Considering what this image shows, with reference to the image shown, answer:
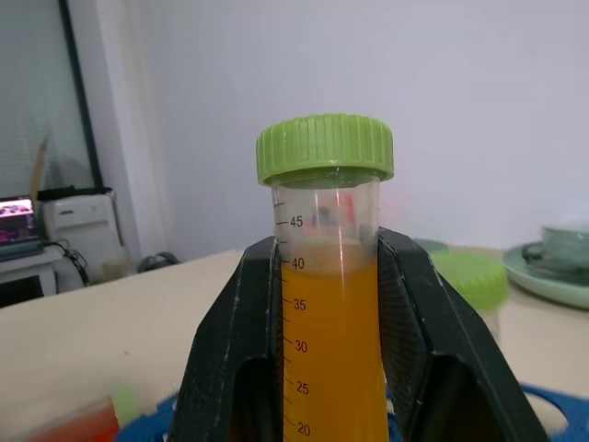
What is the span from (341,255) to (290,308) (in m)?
0.018

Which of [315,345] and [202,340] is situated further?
[315,345]

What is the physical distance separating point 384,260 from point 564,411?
0.398ft

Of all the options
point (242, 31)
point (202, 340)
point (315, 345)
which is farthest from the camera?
point (242, 31)

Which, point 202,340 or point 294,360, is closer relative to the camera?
point 202,340

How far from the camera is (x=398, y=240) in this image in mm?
85

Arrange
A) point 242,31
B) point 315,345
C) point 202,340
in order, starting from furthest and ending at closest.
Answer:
point 242,31 → point 315,345 → point 202,340

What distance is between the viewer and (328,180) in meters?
0.078

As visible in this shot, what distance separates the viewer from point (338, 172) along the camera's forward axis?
77 mm

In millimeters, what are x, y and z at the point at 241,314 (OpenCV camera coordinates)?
(-9, 17, 65)

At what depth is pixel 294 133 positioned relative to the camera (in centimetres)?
7.7

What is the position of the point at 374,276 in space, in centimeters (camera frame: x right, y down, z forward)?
(1.9, 1.3, 8.6)

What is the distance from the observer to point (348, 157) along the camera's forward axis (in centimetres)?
7.5

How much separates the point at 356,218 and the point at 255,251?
2.4 cm

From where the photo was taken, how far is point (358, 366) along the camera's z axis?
0.085 m

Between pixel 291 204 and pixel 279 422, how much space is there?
4.3cm

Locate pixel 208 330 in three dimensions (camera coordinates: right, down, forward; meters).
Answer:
(-0.015, 0.019, 0.064)

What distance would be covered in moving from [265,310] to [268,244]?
0.99 inches

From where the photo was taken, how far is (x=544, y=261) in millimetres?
405

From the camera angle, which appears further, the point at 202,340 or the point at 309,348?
the point at 309,348

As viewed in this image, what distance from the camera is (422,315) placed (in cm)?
6.1

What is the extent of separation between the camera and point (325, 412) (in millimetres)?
85
